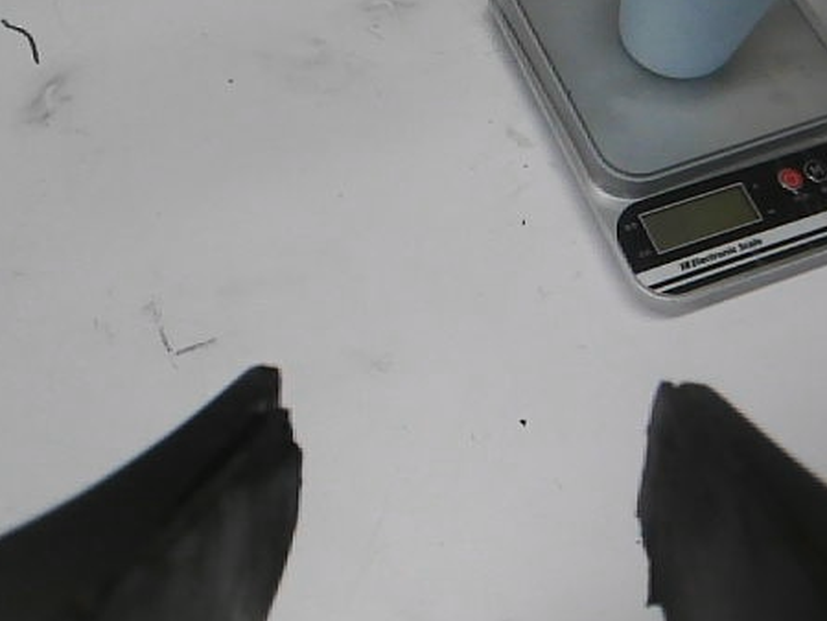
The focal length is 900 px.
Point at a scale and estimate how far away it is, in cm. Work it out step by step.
Location: (732, 179)
Opposite edges: (567, 161), (826, 32)
Apparent size = √((826 - 567)² + (161 - 32)²) = 289 px
True size ≈ 14.8 cm
Depth = focal length × true size / apparent size = 900 × 14.8 / 289 = 46.1 cm
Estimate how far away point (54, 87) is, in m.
0.444
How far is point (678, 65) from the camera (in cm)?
41.3
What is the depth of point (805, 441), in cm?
38.7
